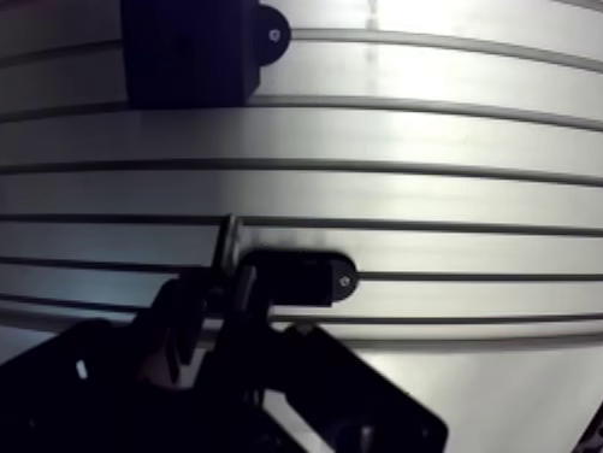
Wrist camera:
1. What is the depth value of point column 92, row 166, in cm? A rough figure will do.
Roughly 36 cm
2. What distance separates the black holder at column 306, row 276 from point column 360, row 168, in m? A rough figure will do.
Roughly 0.10 m
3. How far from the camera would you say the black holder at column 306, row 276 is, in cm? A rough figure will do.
Roughly 38 cm
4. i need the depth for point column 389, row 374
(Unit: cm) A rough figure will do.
Roughly 44 cm
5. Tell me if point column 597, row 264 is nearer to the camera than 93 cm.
Yes
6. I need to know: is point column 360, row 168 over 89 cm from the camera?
No
